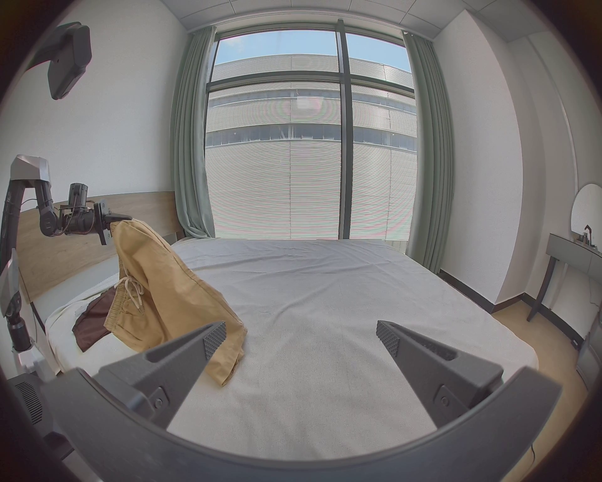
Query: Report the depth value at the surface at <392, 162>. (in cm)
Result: Approximately 131.8 centimeters.
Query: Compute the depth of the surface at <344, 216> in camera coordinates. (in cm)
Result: Approximately 145.2 centimeters.
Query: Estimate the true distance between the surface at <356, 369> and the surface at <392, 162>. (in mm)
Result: Approximately 1623 millimeters.
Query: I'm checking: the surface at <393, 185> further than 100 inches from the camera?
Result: No.
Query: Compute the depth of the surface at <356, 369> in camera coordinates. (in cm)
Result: Approximately 31.0 centimeters.
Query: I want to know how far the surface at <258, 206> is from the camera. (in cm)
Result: Approximately 150.4 centimeters.
